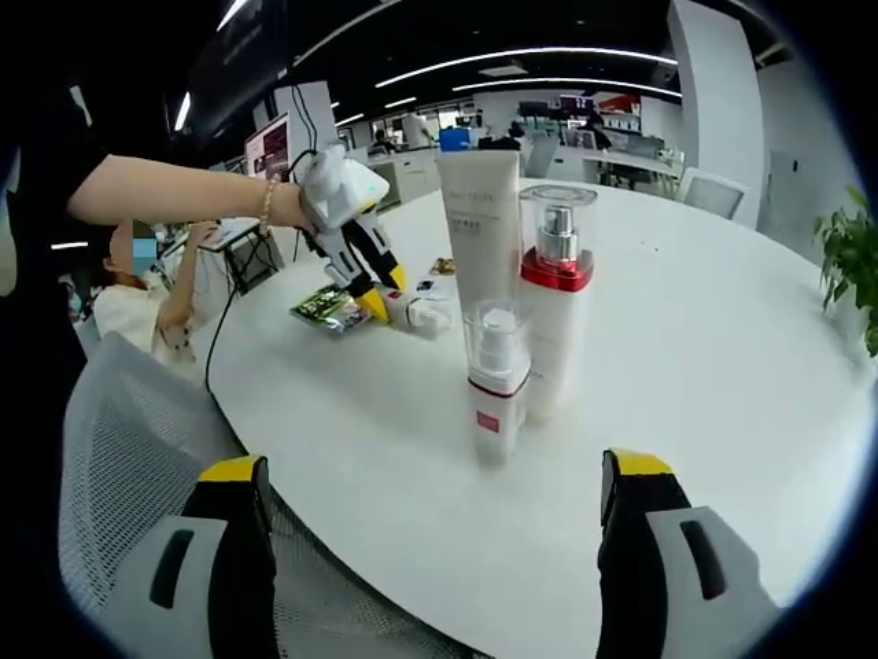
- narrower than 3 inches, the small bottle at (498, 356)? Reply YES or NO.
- YES
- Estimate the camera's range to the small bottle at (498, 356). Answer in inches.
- 5.3 inches
